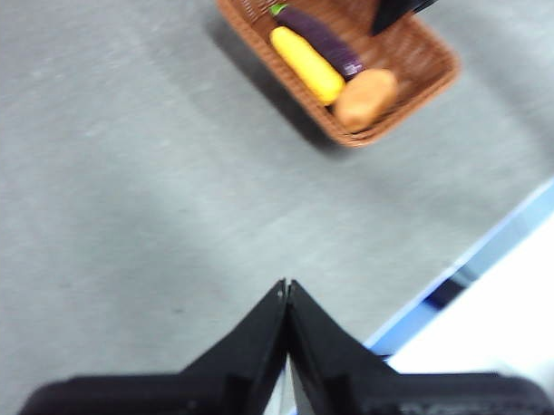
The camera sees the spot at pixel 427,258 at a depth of 19 inches.
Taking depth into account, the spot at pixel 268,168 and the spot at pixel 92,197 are 8 inches apart.
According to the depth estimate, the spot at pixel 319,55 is 22 inches from the camera.
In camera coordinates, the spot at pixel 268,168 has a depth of 21 inches.
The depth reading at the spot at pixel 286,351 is 5 inches.
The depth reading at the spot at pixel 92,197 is 19 inches.
